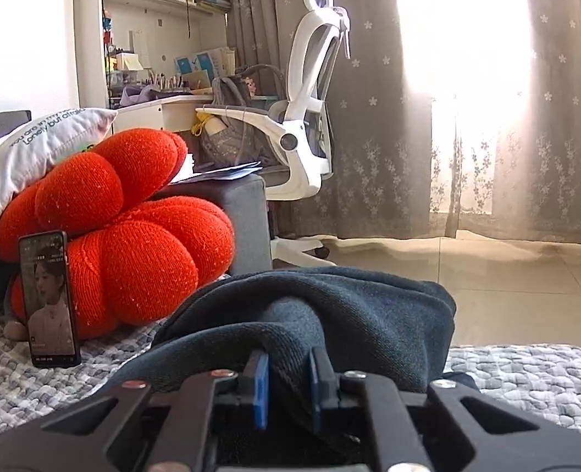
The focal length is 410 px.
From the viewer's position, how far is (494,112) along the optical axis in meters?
1.542

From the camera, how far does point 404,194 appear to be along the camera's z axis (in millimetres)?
1775

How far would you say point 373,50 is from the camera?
166.3 cm

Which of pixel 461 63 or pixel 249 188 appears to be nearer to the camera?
pixel 249 188

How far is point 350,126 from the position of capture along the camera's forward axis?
1.800 meters

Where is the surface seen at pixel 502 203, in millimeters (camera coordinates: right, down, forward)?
(938, -155, 1637)

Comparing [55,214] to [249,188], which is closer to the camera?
[55,214]

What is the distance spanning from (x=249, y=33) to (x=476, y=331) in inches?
68.94

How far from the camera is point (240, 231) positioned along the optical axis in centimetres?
76.2

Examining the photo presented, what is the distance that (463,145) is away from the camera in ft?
5.381

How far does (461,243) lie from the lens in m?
1.803

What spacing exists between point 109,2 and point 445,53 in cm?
142.6

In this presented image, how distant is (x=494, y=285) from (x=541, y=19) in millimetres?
1171

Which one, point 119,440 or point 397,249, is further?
point 397,249

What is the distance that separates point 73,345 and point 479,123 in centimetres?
169.4

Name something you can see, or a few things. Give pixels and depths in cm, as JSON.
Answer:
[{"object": "white office chair", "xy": [308, 112], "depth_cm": 132.2}, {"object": "white pillow", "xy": [11, 189], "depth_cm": 50.4}]

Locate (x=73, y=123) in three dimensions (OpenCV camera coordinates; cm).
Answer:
(-35.7, -18.9, 59.0)

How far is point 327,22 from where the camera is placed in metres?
1.158
